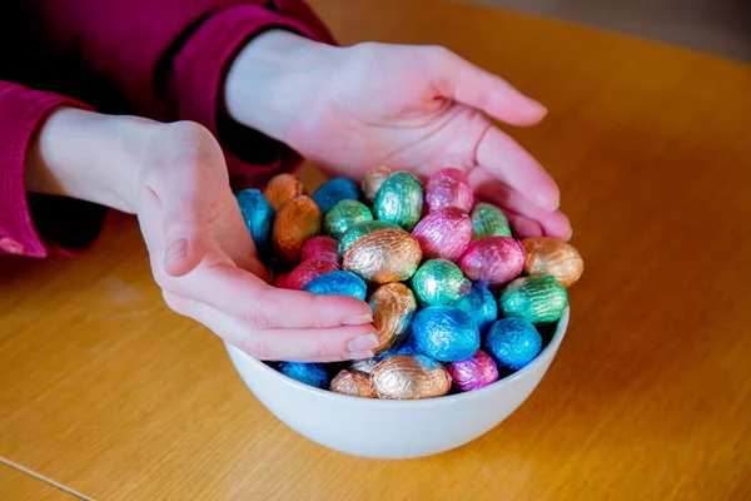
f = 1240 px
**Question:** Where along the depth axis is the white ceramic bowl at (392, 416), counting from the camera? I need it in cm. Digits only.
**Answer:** 47

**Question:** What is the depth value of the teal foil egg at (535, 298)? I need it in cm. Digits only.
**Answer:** 52

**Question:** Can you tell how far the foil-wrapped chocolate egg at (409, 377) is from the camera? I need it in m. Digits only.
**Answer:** 0.48

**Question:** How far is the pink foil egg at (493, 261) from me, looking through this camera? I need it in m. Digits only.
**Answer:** 0.54

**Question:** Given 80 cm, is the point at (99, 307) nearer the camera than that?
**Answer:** Yes.

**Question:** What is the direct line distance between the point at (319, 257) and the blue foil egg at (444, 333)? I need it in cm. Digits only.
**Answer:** 7

